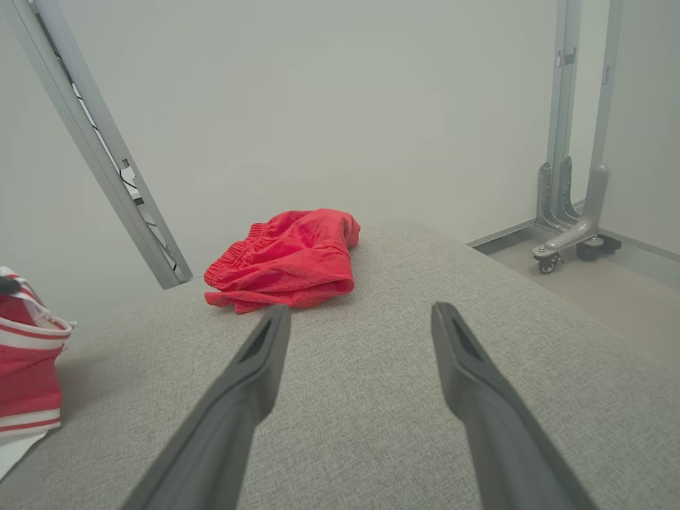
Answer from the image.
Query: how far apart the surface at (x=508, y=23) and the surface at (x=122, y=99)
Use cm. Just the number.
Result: 80.4
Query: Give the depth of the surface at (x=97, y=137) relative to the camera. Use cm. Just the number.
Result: 62.5
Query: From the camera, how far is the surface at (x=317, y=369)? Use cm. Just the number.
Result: 26.8
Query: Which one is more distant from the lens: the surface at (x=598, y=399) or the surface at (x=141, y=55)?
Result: surface at (x=141, y=55)
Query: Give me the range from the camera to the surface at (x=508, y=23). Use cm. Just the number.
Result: 75.5
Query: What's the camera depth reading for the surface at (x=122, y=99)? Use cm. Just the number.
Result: 61.7
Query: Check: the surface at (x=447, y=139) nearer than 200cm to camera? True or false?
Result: True.
